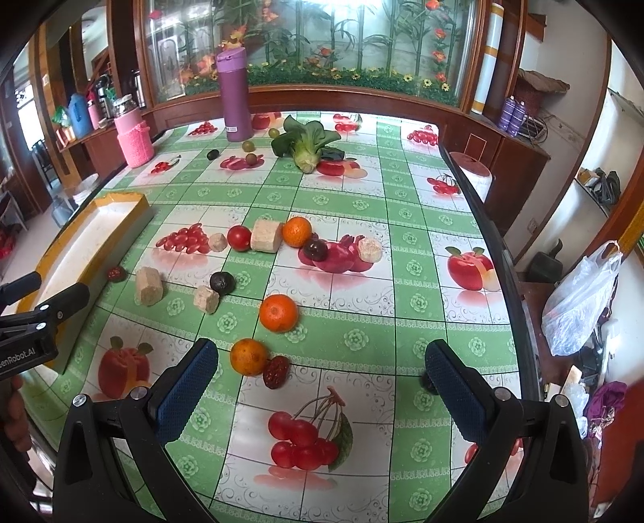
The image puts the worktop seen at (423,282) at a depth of 26.6 centimetres.
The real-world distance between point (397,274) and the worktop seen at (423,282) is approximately 3.2 centimetres.
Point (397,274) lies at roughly 27.1 centimetres from the camera.
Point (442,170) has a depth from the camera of 43.3 centimetres.
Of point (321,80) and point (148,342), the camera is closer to point (148,342).
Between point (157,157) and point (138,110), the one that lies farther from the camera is point (157,157).
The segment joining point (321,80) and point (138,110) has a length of 95.0 centimetres.
